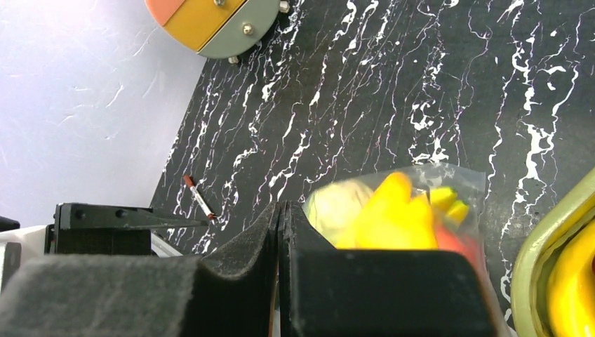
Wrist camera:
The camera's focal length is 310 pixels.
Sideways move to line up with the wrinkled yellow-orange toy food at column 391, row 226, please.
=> 93 mm to the right
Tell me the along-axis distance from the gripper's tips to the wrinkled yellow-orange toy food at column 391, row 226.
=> 53 mm
